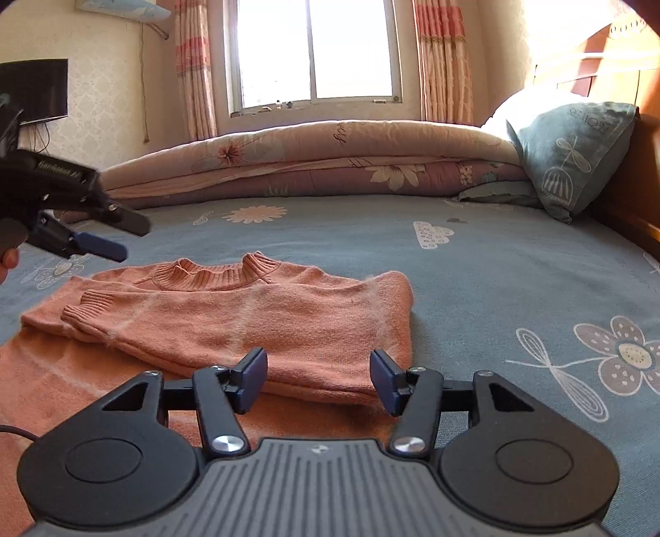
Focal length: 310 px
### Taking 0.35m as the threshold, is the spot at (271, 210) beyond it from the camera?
yep

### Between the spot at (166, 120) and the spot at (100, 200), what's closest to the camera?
the spot at (100, 200)

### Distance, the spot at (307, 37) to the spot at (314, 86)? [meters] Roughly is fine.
0.5m

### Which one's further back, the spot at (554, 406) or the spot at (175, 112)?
the spot at (175, 112)

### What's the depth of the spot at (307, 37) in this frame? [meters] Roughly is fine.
1.9m

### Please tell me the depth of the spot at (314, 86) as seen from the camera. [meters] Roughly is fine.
2.1m

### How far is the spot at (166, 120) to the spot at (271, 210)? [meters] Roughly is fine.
2.4m

